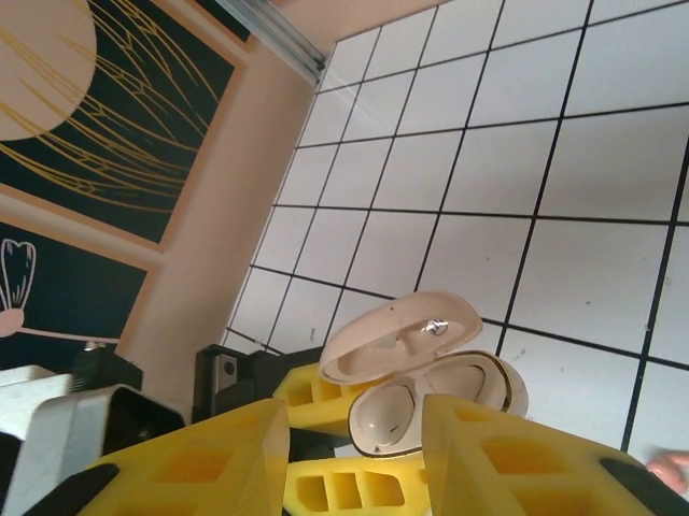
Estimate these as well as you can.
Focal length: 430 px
(1) For this image, determine the depth of pixel (369,467). Use a full sentence.
Solution: The distance between the camera and pixel (369,467) comes out to 13.5 centimeters.
(2) Is pixel (61,303) less than 40 centimeters from the camera? Return a boolean.
Solution: false
(3) So how far is pixel (576,104) from pixel (333,197)? Use a full sentence.
Solution: A straight line from pixel (576,104) to pixel (333,197) would be 30.0 centimeters long.
(4) Could you estimate how far pixel (576,104) is from the camera? Use a full sentence.
Solution: The range from the camera to pixel (576,104) is 38.6 centimeters.
(5) Compared with pixel (557,61), is pixel (141,320) farther from the camera? Return a boolean.
Solution: true
(6) what is distance of pixel (333,197) to the camera
Use a full sentence.
Solution: The distance from the camera to pixel (333,197) is 57.3 centimeters.
(7) What's the spatial distance between pixel (267,497) and pixel (369,467)? Use a full sentence.
Solution: Pixel (369,467) lies at a distance from pixel (267,497) of about 7.0 centimeters.
